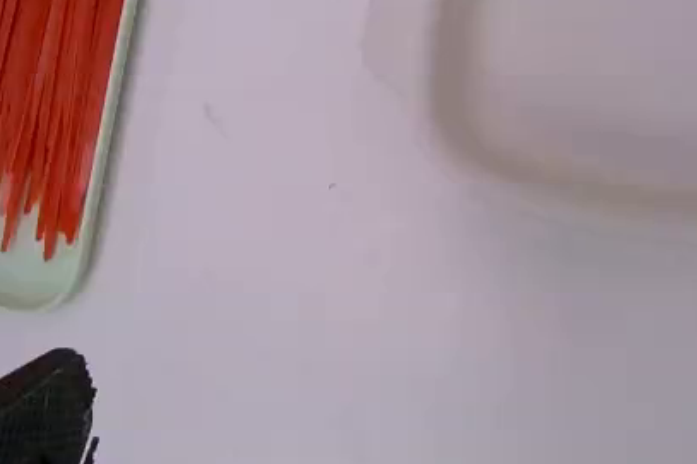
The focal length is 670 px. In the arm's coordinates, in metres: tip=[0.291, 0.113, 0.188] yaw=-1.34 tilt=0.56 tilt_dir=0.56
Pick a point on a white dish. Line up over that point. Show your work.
White dish: at (665, 52)
Where the gripper would land: (509, 245)
Offset right in the picture ≈ 0.072 m
Offset up in the picture ≈ 0.087 m
Picture right, in the arm's axes = (cos(yaw), sin(yaw)) = (cos(-1.34), sin(-1.34)) = (0.229, -0.973)
Picture up, in the arm's axes = (-sin(yaw), cos(yaw)) = (0.973, 0.229)
Move = offset right * picture right + offset up * picture up = 0.072 * (0.229, -0.973) + 0.087 * (0.973, 0.229) = (0.101, -0.050) m
Goal = tip + move = (0.291, 0.113) + (0.101, -0.050) = (0.392, 0.063) m
Distance to move = sqrt(0.101^2 + (-0.050)^2) = 0.113 m
Lined up already (within 0.02 m)? 0.113 >= 0.02, so no
